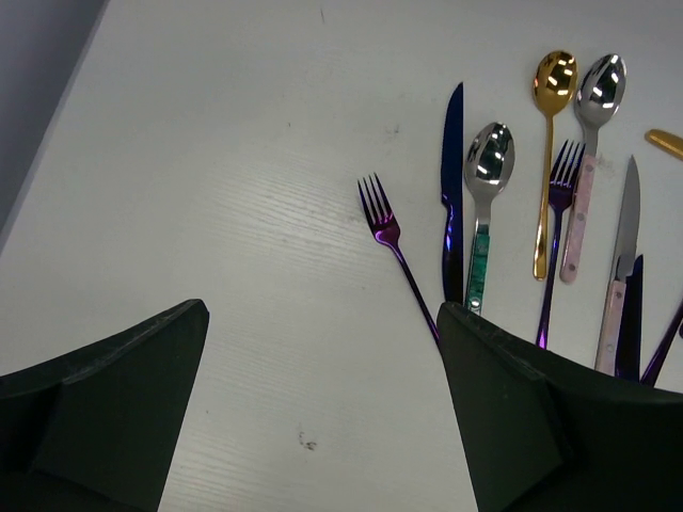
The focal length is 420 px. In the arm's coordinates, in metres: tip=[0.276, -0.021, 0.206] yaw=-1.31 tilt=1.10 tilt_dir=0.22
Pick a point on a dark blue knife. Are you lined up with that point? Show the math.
Dark blue knife: pixel (451, 154)
Where the gripper would land if it went straight down: (313, 334)
Error right in the image ≈ 0.118 m
Error up in the image ≈ 0.157 m
Image right, in the arm's axes = (cos(yaw), sin(yaw)) = (cos(-1.31), sin(-1.31)) = (0.258, -0.966)
Image up, in the arm's axes = (-sin(yaw), cos(yaw)) = (0.966, 0.258)
Move = error right × image right + error up × image up = 0.118 × (0.258, -0.966) + 0.157 × (0.966, 0.258) = (0.182, -0.073) m
New position = tip + move = (0.276, -0.021) + (0.182, -0.073) = (0.458, -0.094) m
Distance to move = √(0.182² + (-0.073)²) = 0.196 m
Lined up (within 0.02 m)? 0.196 ≥ 0.02, so no
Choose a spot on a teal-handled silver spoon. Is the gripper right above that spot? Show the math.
Teal-handled silver spoon: pixel (489, 162)
Where the gripper would land if it went straight down: (313, 334)
Error right in the image ≈ 0.144 m
Error up in the image ≈ 0.142 m
Image right, in the arm's axes = (cos(yaw), sin(yaw)) = (cos(-1.31), sin(-1.31)) = (0.258, -0.966)
Image up, in the arm's axes = (-sin(yaw), cos(yaw)) = (0.966, 0.258)
Move = error right × image right + error up × image up = 0.144 × (0.258, -0.966) + 0.142 × (0.966, 0.258) = (0.174, -0.102) m
New position = tip + move = (0.276, -0.021) + (0.174, -0.102) = (0.450, -0.123) m
Distance to move = √(0.174² + (-0.102)²) = 0.202 m
Lined up (within 0.02 m)? 0.202 ≥ 0.02, so no
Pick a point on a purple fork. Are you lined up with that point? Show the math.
Purple fork: pixel (380, 218)
Where the gripper would land if it went straight down: (313, 334)
Error right in the image ≈ 0.055 m
Error up in the image ≈ 0.098 m
Image right, in the arm's axes = (cos(yaw), sin(yaw)) = (cos(-1.31), sin(-1.31)) = (0.258, -0.966)
Image up, in the arm's axes = (-sin(yaw), cos(yaw)) = (0.966, 0.258)
Move = error right × image right + error up × image up = 0.055 × (0.258, -0.966) + 0.098 × (0.966, 0.258) = (0.109, -0.028) m
New position = tip + move = (0.276, -0.021) + (0.109, -0.028) = (0.385, -0.049) m
Distance to move = √(0.109² + (-0.028)²) = 0.113 m
Lined up (within 0.02 m)? 0.113 ≥ 0.02, so no
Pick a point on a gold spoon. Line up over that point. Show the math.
Gold spoon: pixel (556, 75)
Where the gripper would land if it went straight down: (313, 334)
Error right in the image ≈ 0.210 m
Error up in the image ≈ 0.226 m
Image right, in the arm's axes = (cos(yaw), sin(yaw)) = (cos(-1.31), sin(-1.31)) = (0.258, -0.966)
Image up, in the arm's axes = (-sin(yaw), cos(yaw)) = (0.966, 0.258)
Move = error right × image right + error up × image up = 0.210 × (0.258, -0.966) + 0.226 × (0.966, 0.258) = (0.272, -0.145) m
New position = tip + move = (0.276, -0.021) + (0.272, -0.145) = (0.548, -0.166) m
Distance to move = √(0.272² + (-0.145)²) = 0.308 m
Lined up before the move (within 0.02 m)? 0.308 ≥ 0.02, so no
